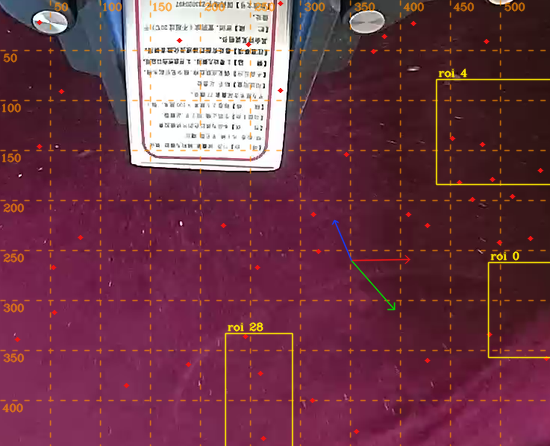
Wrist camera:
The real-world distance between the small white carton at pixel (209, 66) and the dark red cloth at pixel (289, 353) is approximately 0.169 metres.
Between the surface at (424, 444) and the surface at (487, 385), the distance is 0.078 metres.
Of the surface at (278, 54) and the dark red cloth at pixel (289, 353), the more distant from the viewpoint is the dark red cloth at pixel (289, 353).
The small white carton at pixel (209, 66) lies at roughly 0.088 metres from the camera.
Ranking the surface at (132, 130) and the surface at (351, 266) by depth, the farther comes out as the surface at (351, 266).
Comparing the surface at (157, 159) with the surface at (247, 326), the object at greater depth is the surface at (247, 326).
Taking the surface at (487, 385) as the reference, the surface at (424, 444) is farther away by 0.041 metres.
